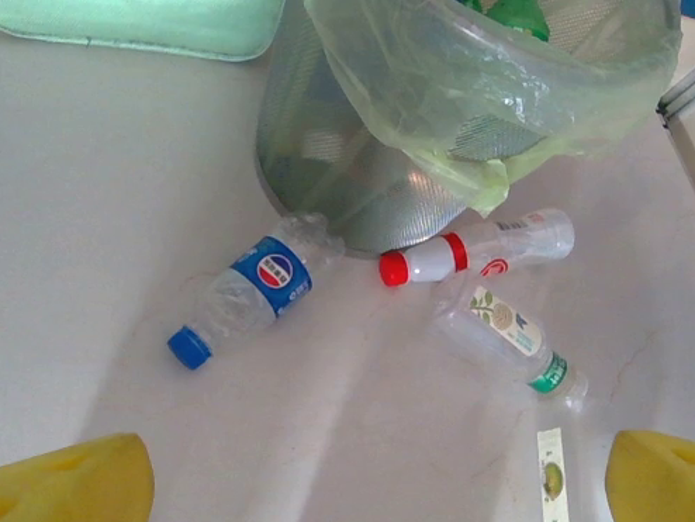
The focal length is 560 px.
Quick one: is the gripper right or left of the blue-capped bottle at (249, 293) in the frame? Right
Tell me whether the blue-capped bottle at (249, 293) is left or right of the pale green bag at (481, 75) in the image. Left
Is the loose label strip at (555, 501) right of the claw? Yes
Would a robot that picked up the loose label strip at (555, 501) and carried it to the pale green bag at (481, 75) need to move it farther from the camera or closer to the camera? Closer
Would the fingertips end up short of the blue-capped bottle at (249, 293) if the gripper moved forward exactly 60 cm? No
